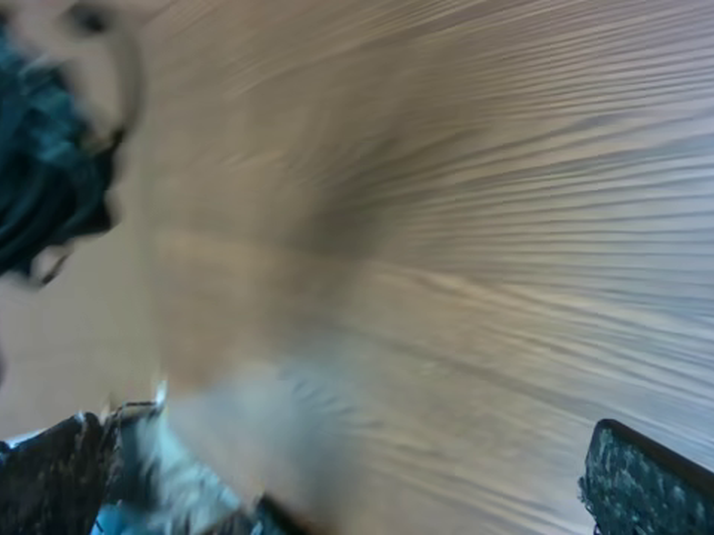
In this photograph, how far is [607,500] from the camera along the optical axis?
89 mm

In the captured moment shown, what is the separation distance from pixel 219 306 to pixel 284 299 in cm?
19.5

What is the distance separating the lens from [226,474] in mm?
808

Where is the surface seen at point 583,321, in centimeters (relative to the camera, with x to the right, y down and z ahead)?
(15.5, 3.7, 32.8)

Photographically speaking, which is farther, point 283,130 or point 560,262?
point 283,130

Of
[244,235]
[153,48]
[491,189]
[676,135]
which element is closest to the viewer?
[676,135]

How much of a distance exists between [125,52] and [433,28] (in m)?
0.714

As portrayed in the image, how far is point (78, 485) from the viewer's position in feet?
0.272

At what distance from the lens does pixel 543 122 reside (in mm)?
335

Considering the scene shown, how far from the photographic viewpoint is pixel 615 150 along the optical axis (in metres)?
0.303

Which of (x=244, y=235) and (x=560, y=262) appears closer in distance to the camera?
(x=560, y=262)

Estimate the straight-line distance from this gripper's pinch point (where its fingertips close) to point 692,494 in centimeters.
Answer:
5.5

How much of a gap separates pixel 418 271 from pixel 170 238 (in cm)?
60.4

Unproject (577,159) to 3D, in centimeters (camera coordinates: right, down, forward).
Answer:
(14.7, -7.2, 32.0)

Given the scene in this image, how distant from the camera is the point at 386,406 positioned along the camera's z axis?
48.7 cm

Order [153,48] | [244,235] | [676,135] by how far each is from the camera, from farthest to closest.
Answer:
[153,48] > [244,235] > [676,135]

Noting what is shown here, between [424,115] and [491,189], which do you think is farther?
[424,115]

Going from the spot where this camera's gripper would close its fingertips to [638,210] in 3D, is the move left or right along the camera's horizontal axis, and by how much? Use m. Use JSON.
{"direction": "right", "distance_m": 0.174}

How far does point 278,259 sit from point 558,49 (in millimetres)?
395

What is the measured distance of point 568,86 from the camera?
0.319 metres

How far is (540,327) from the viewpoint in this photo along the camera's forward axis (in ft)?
1.155

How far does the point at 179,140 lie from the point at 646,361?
29.59 inches

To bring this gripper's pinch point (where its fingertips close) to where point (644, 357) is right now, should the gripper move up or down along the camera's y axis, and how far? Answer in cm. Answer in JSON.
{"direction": "down", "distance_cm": 2.2}

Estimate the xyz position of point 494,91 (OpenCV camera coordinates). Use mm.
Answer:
(103, -132, 361)

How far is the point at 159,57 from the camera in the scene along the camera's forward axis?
841mm

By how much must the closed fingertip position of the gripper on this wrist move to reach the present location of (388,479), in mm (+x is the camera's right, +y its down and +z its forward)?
(33, 183, 399)

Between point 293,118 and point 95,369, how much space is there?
674mm
